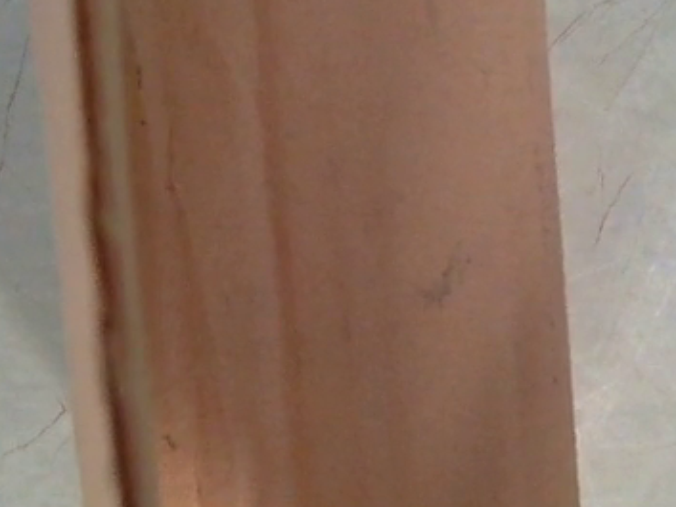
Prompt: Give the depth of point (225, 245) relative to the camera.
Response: ~2.5 in

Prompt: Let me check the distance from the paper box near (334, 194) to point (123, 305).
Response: ~0.8 in

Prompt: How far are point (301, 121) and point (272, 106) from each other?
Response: ~0.1 in

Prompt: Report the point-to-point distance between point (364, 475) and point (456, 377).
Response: ~0.5 in

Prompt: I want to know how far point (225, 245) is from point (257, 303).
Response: ~0.2 in

